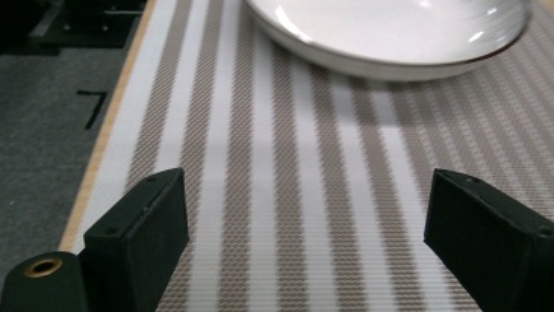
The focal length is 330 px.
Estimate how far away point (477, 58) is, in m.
0.163
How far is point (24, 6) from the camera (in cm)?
96.4
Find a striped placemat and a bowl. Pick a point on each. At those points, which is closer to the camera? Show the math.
Striped placemat: at (308, 147), depth ≈ 16.6 cm
Bowl: at (382, 34), depth ≈ 21.9 cm
Depths: 16.6 < 21.9
Closer: striped placemat
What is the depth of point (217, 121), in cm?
17.2
